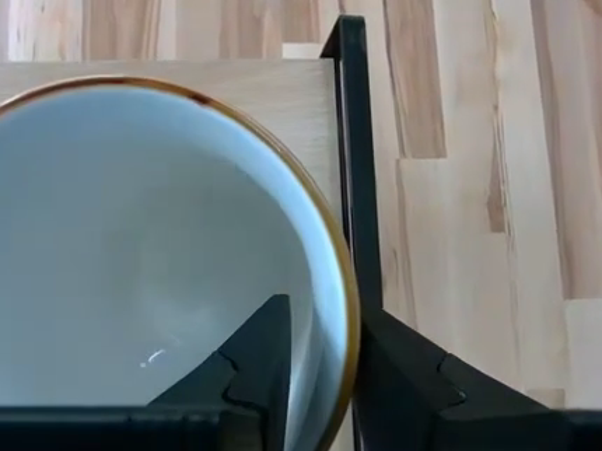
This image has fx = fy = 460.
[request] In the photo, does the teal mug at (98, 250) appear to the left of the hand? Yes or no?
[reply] Yes.
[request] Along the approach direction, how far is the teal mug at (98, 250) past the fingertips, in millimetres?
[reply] About 15 mm.
